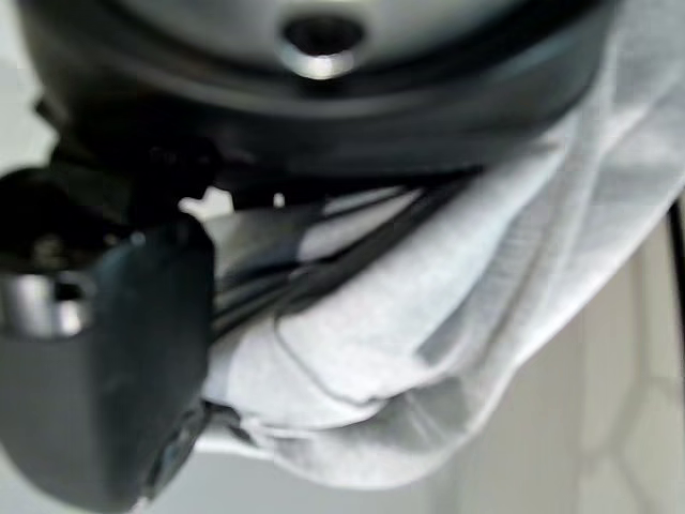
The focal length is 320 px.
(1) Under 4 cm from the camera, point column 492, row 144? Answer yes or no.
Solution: No.
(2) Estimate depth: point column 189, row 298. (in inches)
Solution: Roughly 2.4 in from the viewpoint.
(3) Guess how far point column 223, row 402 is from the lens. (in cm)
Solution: It's 8.4 cm away.
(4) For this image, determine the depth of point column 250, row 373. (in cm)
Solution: Close to 7.6 cm.
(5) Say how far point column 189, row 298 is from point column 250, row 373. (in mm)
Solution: Estimated: 25 mm.
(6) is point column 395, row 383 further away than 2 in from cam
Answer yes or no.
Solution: Yes.
